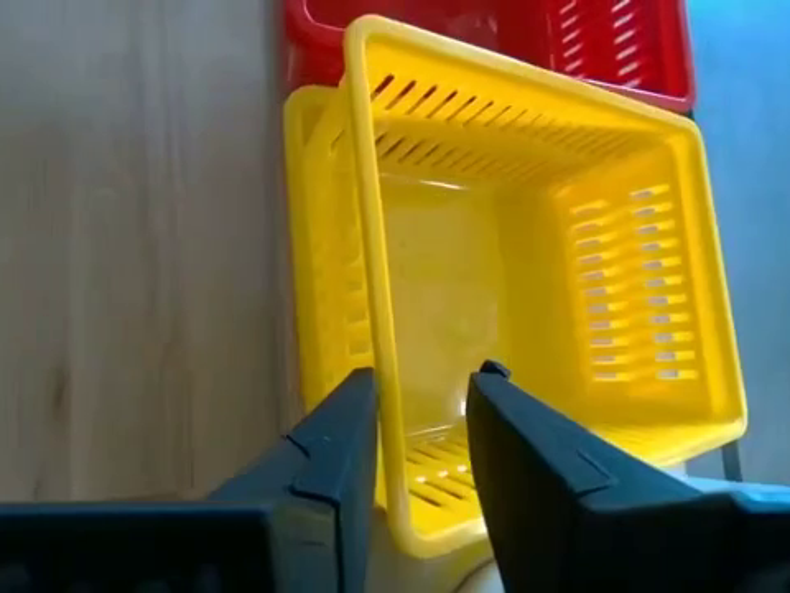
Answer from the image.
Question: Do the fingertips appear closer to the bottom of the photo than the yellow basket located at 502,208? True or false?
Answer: true

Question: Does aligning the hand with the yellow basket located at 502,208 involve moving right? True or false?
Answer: true

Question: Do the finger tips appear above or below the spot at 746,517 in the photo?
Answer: above

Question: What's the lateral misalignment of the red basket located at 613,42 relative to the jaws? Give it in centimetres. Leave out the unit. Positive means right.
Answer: 12.1

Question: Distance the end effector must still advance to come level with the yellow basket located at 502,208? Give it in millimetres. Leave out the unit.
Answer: 182

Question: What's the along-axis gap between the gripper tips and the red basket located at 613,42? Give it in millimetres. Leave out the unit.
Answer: 230

